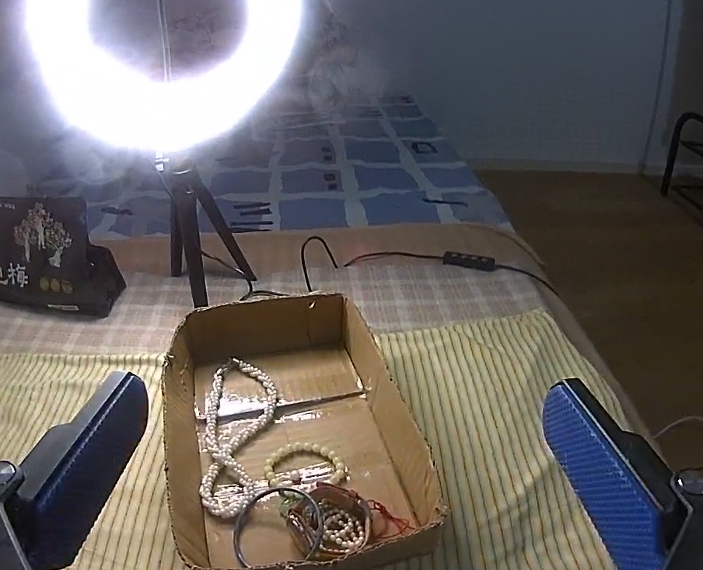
[request] By what amount is point (661, 64) deeper than point (138, 508)?
[reply] 1278 millimeters
[request] I need to know if point (673, 349) is closer than 2000 millimeters to the camera.
[reply] Yes
[request] Find the real distance, not the image one, between point (599, 66) and point (673, 349).
[reply] 1265 millimeters
[request] Could you figure out which of point (102, 565) and point (599, 66) is farther away?
[reply] Point (599, 66)
